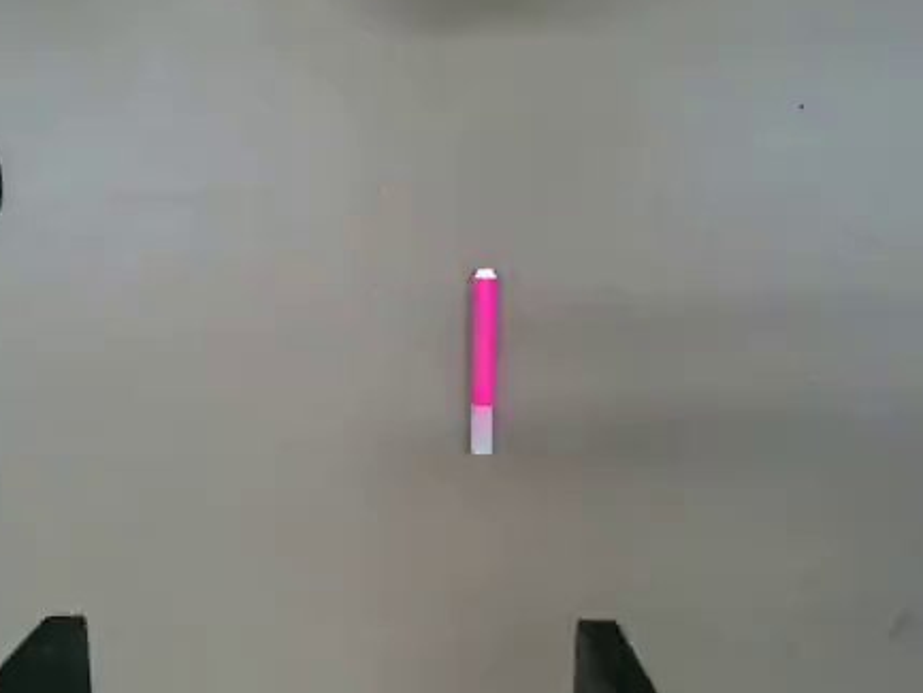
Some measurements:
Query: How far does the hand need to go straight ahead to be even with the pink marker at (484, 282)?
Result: 43.4 centimeters
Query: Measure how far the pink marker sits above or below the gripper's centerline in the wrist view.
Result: up 5.3 centimeters
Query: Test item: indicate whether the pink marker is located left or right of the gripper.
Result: right
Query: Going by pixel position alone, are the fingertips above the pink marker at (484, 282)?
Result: no
